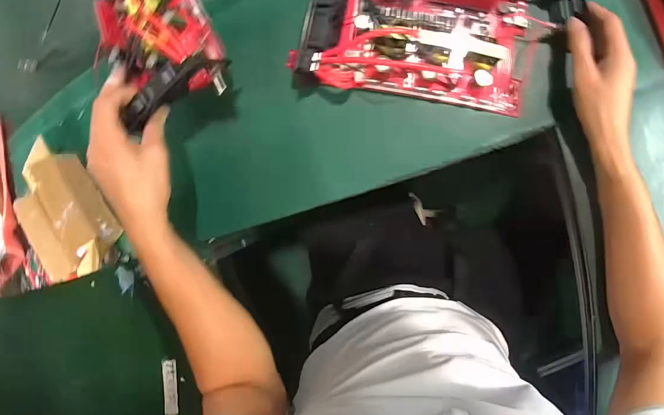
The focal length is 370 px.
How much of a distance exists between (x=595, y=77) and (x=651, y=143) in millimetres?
143

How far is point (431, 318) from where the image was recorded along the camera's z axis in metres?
0.42

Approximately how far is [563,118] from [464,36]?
0.13 metres

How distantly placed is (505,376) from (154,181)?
374mm

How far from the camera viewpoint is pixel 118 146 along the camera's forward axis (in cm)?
27.2

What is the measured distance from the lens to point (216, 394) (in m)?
0.34

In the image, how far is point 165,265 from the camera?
1.000 feet

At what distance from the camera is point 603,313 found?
30.9 cm

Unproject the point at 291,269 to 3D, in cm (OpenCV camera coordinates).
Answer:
(-11.8, 18.2, 105.1)

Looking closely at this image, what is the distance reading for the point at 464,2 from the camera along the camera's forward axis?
0.32 metres

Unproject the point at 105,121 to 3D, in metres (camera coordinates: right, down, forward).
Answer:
(-0.197, -0.070, 0.266)

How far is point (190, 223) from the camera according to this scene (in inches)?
16.44

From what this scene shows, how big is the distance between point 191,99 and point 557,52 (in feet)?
1.35

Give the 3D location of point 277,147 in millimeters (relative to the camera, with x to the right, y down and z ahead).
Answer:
(-56, -62, 374)

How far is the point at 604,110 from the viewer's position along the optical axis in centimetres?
24.2

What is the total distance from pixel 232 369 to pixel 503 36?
0.43 m

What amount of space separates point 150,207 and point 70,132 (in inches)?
11.19

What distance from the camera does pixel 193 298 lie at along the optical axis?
32.2cm
